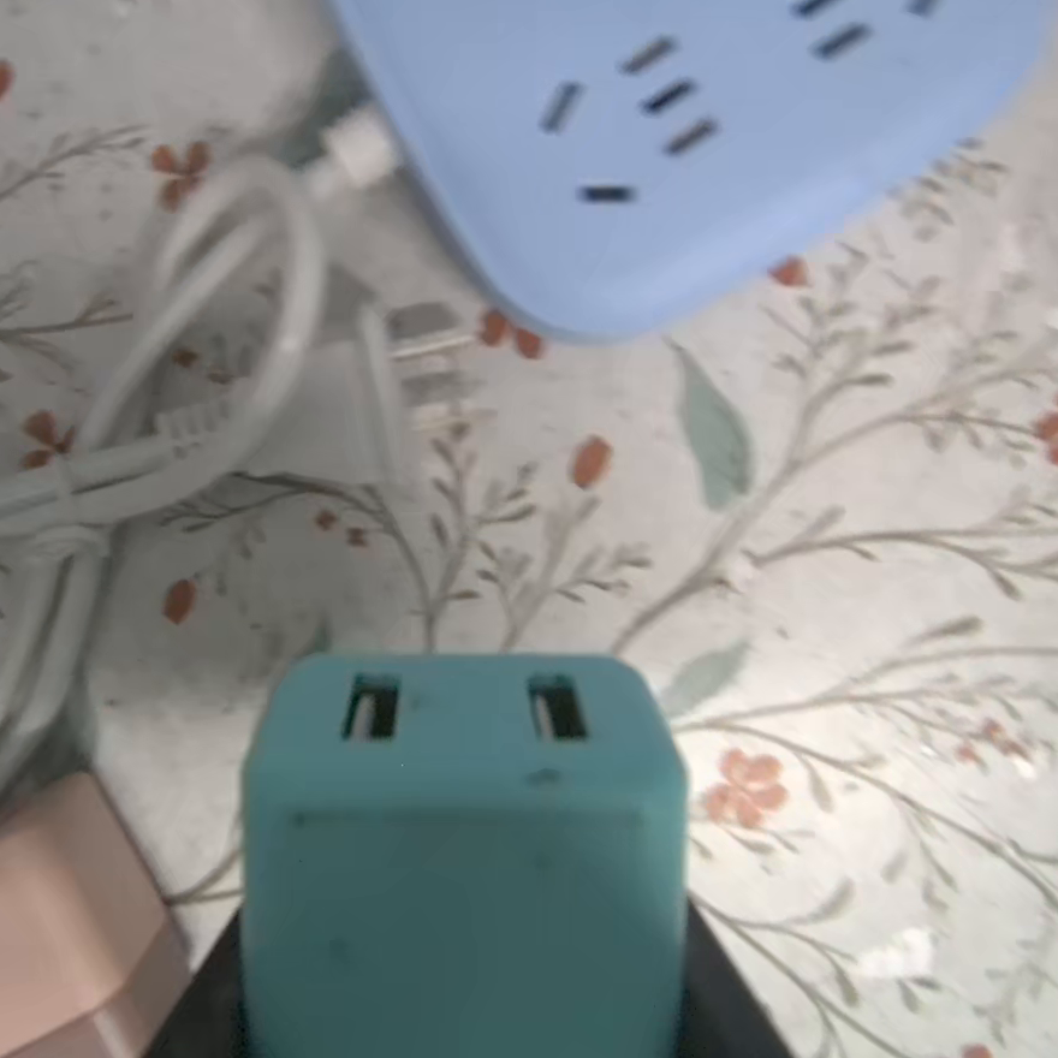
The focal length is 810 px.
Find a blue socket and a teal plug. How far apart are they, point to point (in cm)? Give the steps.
Blue socket: pixel (679, 66), depth ~ 11.9 cm
Teal plug: pixel (461, 850), depth ~ 6.9 cm
Difference in the image plane ~ 9.2 cm
Depth difference = 11.9 - 6.9 = 5.0 cm
Distance = sqrt(difference in the image plane**2 + depth difference**2) = sqrt(9.2**2 + 5.0**2) = 10.5 cm
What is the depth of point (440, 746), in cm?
7.4
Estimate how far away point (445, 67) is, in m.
0.121
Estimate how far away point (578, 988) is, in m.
0.070
